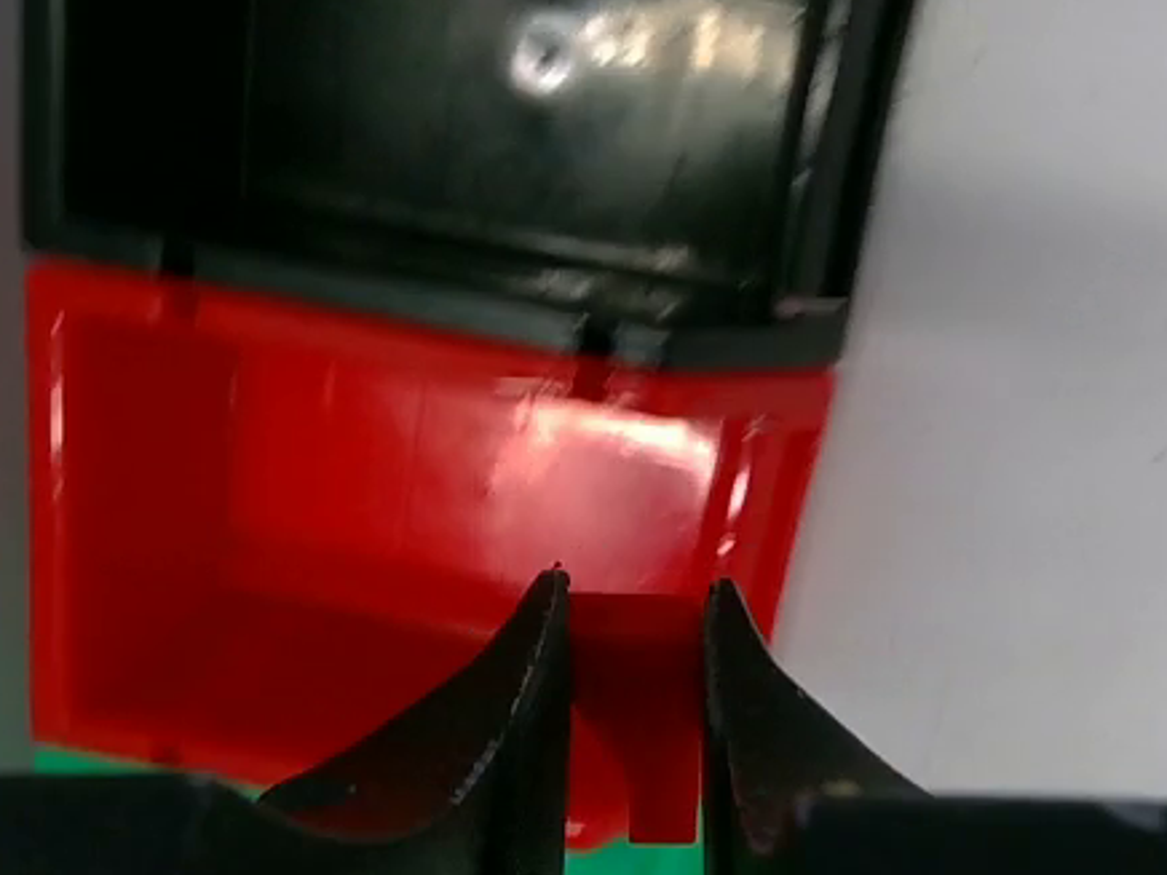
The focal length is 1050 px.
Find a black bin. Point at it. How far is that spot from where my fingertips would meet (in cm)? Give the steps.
Where the fingertips would meet: at (642, 594), depth ≈ 14.9 cm
Black bin: at (536, 81), depth ≈ 27.5 cm
Forward = object depth − fingertip depth = 27.5 − 14.9 = 12.6 cm
Right of the fingertips ≈ -3.3 cm
Down from the fingertips ≈ -12.0 cm
Distance = √(forward² + right² + down²) = √(12.6² + (-3.3)² + (-12.0)²) = 17.7 cm
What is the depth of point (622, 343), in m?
0.216
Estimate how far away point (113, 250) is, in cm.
21.8
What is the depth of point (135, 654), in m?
0.273
